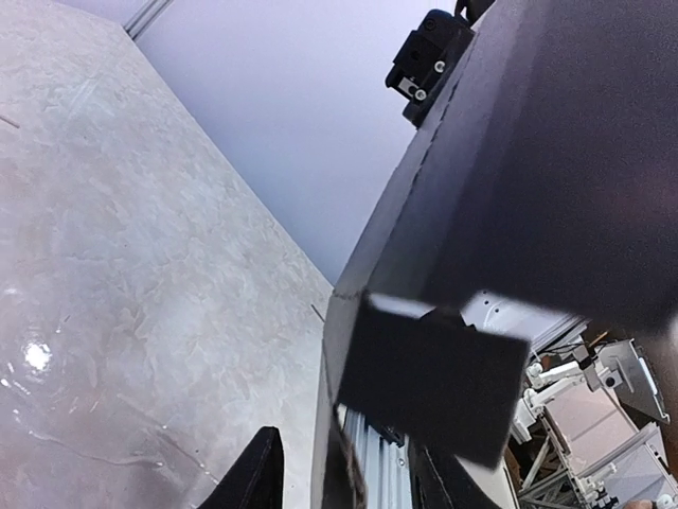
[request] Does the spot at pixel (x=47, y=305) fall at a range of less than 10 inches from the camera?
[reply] yes
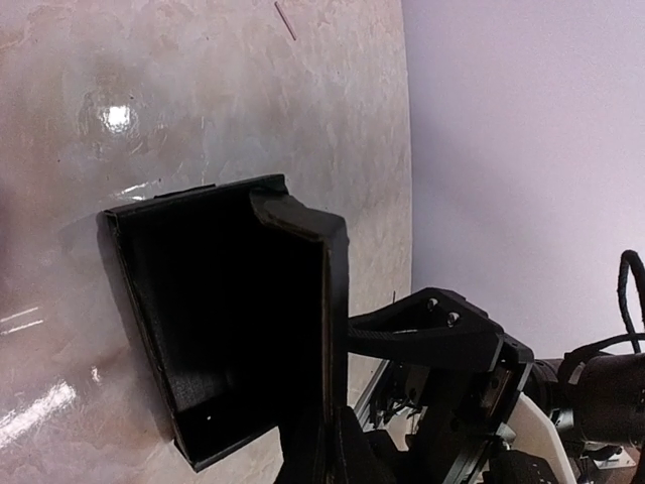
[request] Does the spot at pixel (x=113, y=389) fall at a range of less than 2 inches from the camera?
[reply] no
